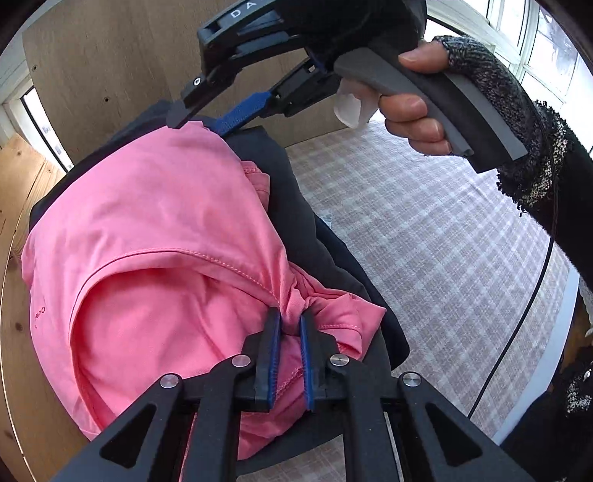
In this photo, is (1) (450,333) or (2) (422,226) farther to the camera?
(2) (422,226)

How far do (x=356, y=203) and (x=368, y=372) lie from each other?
0.425 meters

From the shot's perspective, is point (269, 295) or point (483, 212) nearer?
point (269, 295)

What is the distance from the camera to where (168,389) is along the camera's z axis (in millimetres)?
56

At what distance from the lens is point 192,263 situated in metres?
0.111

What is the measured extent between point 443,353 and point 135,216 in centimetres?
45.4

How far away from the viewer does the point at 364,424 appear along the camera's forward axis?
0.156 feet

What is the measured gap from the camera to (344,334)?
0.374 ft

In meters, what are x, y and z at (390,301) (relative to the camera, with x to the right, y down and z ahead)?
(0.160, 0.100, 0.366)

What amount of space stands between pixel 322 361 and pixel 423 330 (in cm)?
34.7

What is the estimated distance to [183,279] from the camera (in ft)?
0.380

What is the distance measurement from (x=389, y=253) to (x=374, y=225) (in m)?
0.062

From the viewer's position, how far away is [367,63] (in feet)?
0.337

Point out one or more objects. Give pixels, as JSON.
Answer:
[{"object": "pink shirt", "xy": [149, 238]}]

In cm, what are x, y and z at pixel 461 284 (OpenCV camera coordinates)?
(32.5, 8.1, 37.4)

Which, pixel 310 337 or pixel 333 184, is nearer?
pixel 310 337

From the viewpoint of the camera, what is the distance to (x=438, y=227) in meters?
0.439

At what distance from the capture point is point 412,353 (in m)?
0.320
